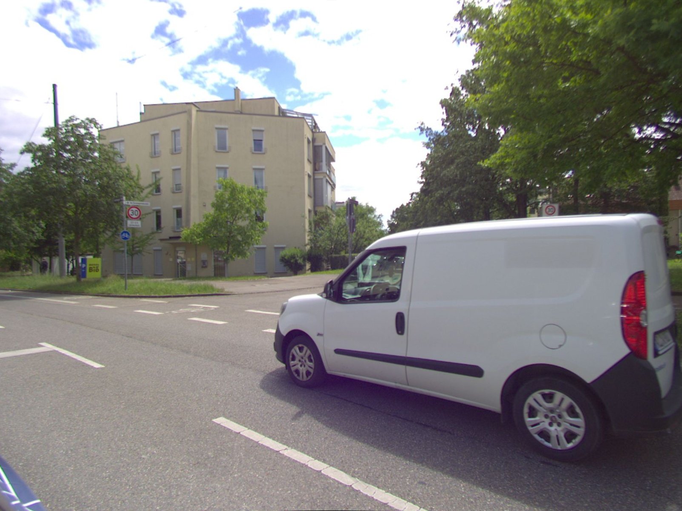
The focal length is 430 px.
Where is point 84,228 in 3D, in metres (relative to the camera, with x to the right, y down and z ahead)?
(-12.45, -1.27, 20.41)

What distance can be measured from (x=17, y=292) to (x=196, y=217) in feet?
38.6

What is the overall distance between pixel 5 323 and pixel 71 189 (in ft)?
36.6

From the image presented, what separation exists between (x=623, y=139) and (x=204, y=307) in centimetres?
1157

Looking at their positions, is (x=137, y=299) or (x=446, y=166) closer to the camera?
(x=137, y=299)

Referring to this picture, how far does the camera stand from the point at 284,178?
3305 centimetres

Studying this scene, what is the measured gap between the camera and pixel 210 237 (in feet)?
89.0

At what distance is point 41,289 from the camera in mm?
21493

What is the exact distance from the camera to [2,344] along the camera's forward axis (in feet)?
25.4

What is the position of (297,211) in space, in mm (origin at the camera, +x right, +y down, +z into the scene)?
(-3424, -3409, 33361)

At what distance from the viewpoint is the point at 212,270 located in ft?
104

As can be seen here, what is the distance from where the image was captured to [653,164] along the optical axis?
10.4 m

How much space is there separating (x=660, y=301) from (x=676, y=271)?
0.67 ft

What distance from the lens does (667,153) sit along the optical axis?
9.67 metres

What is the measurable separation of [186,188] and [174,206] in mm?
2867

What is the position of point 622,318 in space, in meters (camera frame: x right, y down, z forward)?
(1.85, 0.40, 2.82)

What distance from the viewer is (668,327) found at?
8.70 ft

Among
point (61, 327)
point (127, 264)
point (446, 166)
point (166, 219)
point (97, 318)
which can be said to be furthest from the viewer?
point (446, 166)

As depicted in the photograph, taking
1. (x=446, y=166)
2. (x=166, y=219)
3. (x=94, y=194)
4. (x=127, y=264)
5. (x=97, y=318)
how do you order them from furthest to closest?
(x=446, y=166), (x=127, y=264), (x=166, y=219), (x=94, y=194), (x=97, y=318)

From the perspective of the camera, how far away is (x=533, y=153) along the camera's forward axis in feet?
29.7

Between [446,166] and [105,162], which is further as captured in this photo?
[446,166]

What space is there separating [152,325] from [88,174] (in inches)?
540
